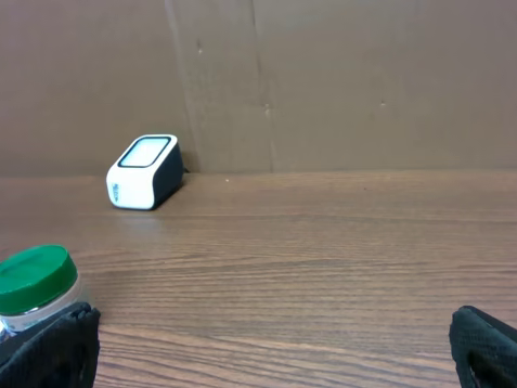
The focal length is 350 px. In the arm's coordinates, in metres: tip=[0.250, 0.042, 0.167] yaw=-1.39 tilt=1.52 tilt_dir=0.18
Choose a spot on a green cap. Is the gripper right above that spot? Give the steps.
Green cap: pixel (31, 277)
Spot straight below the gripper: below the image
Error right in the image ≈ -0.222 m
Error up in the image ≈ 0.158 m
Image right, in the arm's axes = (cos(yaw), sin(yaw)) = (cos(-1.39), sin(-1.39)) = (0.180, -0.984)
Image up, in the arm's axes = (-sin(yaw), cos(yaw)) = (0.984, 0.180)
Move = error right · image right + error up · image up = -0.222 · (0.180, -0.984) + 0.158 · (0.984, 0.180) = (0.116, 0.247) m
New position = tip + move = (0.250, 0.042) + (0.116, 0.247) = (0.366, 0.289) m
Distance to move = √(0.116² + 0.247²) = 0.273 m
Lined up (within 0.02 m)? 0.273 ≥ 0.02, so no
